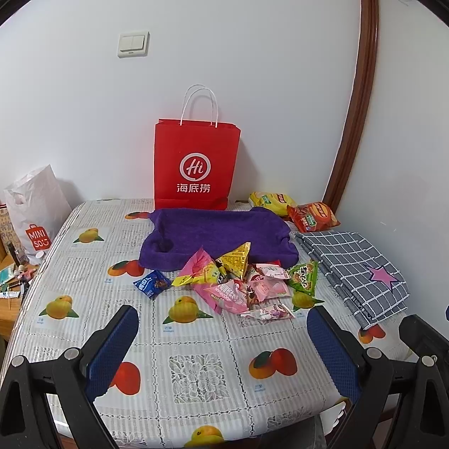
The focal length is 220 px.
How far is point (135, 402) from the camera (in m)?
0.225
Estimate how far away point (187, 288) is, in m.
0.421
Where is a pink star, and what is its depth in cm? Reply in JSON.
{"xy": [383, 276], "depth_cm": 47.9}
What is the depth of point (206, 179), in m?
0.602
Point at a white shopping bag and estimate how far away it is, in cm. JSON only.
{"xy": [37, 217], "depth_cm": 48.7}
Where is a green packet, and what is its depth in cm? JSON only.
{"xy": [304, 278], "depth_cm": 43.8}
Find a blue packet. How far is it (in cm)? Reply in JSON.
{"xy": [152, 283], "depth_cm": 39.2}
